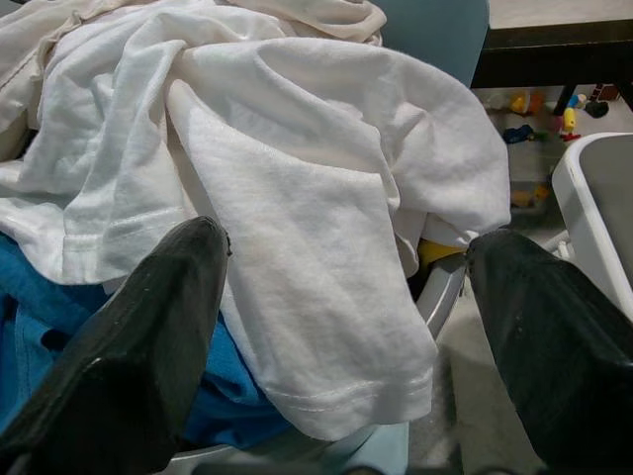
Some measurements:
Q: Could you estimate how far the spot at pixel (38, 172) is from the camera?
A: 6.0 inches
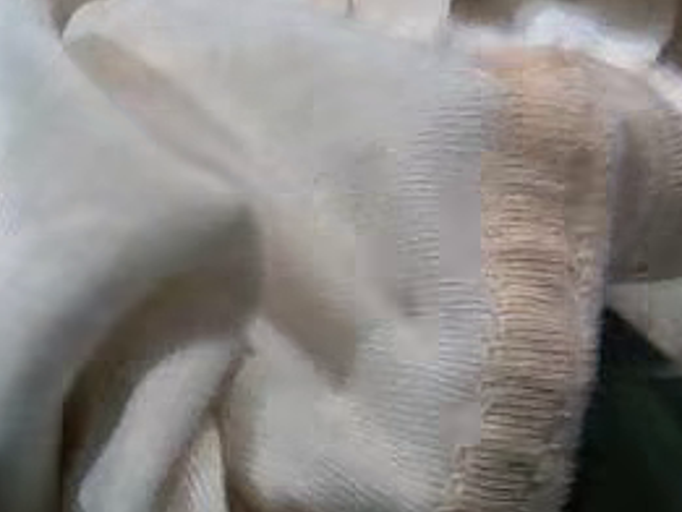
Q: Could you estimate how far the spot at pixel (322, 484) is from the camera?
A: 2.9 inches
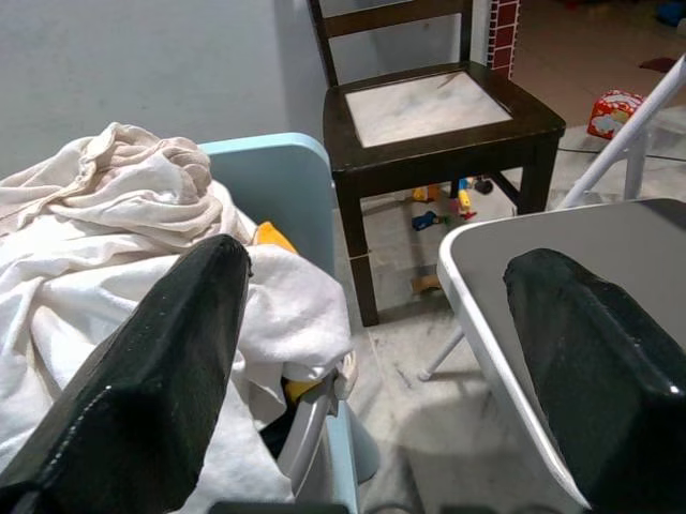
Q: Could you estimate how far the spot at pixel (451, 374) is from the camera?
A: 36.3 inches
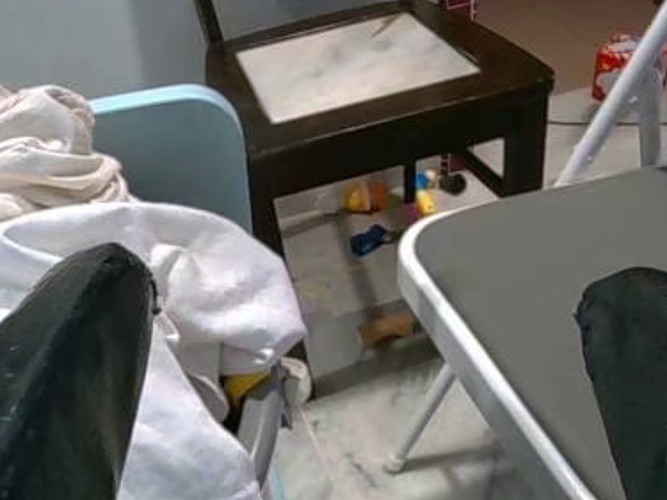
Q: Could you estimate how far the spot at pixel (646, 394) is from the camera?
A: 3.4 inches
